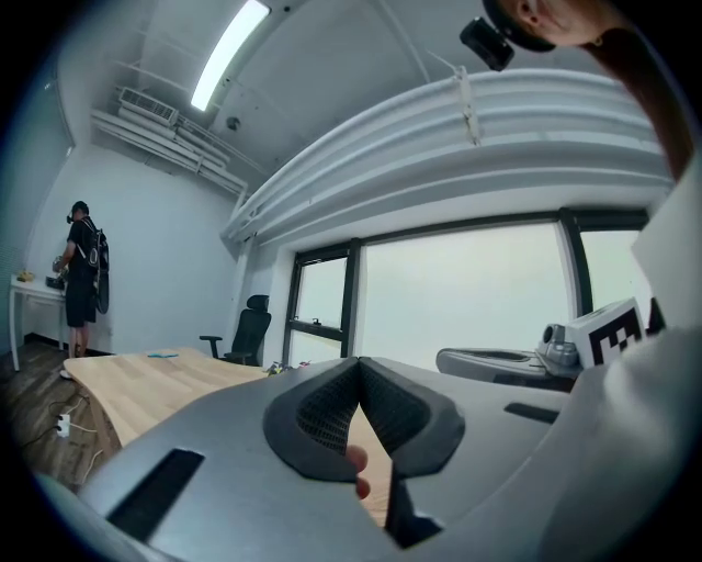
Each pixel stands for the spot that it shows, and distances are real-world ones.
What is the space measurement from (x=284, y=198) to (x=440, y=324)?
5.221 feet

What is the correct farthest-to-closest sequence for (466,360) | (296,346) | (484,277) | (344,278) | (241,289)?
(241,289) > (296,346) > (344,278) > (484,277) > (466,360)

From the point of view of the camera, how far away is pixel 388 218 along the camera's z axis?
113.9 cm

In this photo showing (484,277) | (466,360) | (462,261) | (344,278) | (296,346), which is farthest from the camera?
(296,346)

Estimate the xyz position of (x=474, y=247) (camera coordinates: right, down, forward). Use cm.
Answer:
(85.5, -22.6, 101.6)

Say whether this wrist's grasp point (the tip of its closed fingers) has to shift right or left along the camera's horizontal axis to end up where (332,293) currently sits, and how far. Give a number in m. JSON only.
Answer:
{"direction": "left", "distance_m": 0.218}

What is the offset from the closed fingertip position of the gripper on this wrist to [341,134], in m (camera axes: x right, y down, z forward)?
(-0.073, -0.817, 0.597)

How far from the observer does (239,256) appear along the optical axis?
211.8 cm

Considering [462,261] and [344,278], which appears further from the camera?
[344,278]

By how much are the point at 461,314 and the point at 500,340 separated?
0.318 meters

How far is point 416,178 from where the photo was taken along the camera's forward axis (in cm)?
97.6

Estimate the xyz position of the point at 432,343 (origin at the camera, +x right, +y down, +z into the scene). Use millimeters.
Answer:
(558, 453, 1068)

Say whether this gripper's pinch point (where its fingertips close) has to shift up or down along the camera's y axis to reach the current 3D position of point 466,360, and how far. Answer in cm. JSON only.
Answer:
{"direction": "down", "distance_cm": 2.0}

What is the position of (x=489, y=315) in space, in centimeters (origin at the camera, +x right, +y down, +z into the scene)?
(88.4, 23.7, 89.0)

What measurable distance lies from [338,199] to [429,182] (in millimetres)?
726

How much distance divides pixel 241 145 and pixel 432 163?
2633mm

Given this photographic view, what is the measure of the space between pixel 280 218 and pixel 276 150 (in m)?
1.295

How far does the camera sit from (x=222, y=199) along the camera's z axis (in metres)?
2.036

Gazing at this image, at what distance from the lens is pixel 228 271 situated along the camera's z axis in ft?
7.134

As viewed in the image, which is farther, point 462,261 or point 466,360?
point 462,261

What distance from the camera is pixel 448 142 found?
651 mm

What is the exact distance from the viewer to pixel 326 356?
1.504 metres

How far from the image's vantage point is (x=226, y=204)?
210.2 cm

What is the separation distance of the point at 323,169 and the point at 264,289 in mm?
1458

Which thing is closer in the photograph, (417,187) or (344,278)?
(417,187)

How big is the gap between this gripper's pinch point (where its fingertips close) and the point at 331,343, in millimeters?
1505

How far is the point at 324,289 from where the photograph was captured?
5.595 ft
